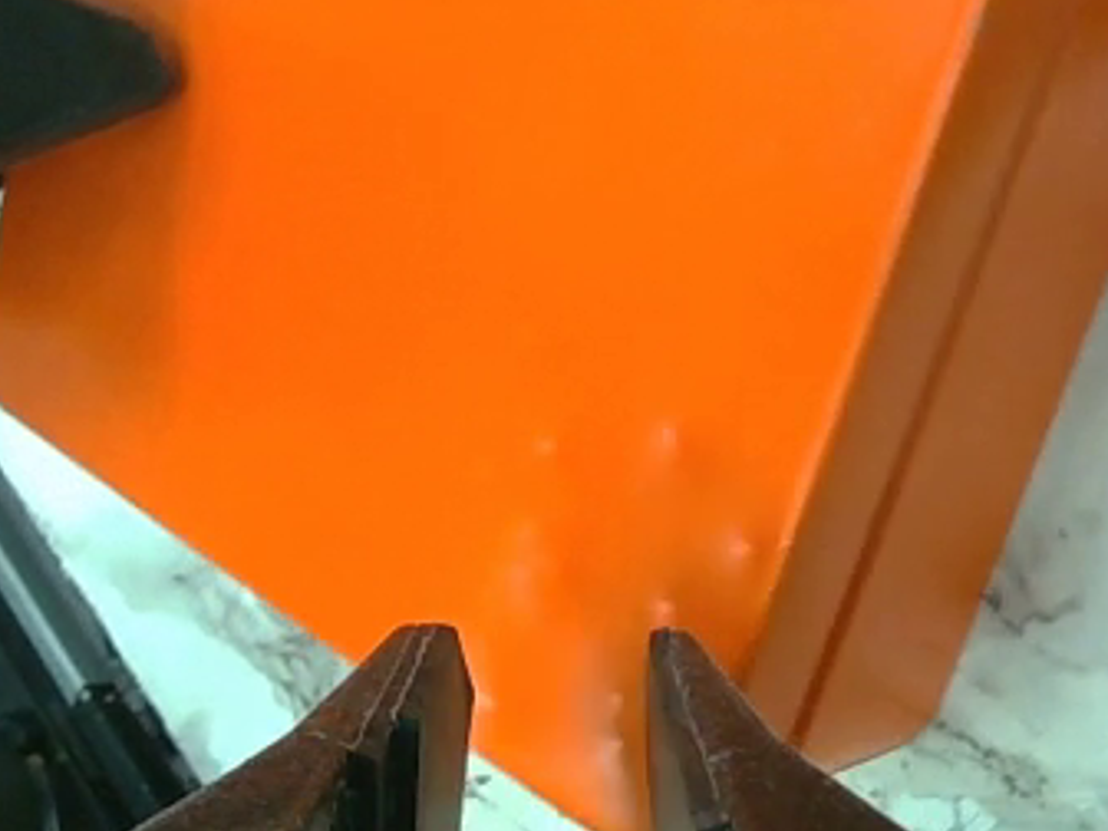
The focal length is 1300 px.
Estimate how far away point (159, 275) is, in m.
0.233
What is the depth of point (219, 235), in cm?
22.1
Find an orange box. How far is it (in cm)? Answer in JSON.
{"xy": [601, 252], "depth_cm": 17.1}
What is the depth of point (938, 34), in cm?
14.1
